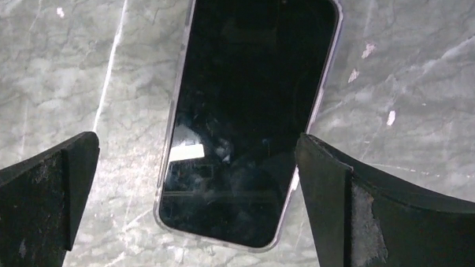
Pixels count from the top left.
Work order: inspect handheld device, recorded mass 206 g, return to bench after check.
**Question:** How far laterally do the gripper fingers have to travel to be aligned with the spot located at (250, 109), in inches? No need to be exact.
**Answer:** Should be 1 inch to the right.

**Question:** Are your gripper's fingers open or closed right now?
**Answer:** Open

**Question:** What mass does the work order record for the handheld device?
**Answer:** 206 g

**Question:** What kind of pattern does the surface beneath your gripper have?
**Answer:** Grey, marble-like mottling with pale streaks

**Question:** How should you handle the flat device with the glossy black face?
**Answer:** Grip it gently by its side edges and avoid pressing hard on the glossy face.

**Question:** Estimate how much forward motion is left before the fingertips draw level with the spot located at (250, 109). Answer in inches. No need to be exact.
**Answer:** Something like 1 inch.

